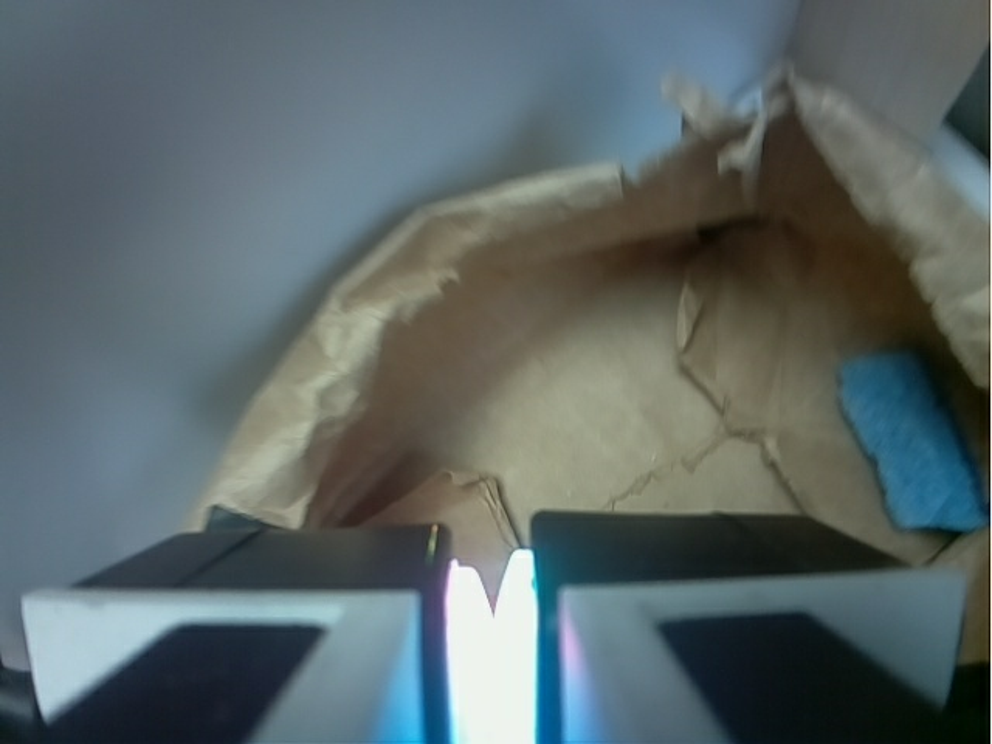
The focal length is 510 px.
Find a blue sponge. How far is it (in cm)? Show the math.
Position in the image: (912, 439)
Edges: (871, 355), (950, 530)
Span in the image = sqrt((950 - 871)^2 + (530 - 355)^2) = 192 px
Actual span ≈ 7.3 cm
Depth = focal length * actual span / span in the image = 510 * 7.3 / 192 = 19.4 cm
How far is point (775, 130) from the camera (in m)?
0.119
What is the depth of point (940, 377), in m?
0.185
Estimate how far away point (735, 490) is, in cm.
20.8
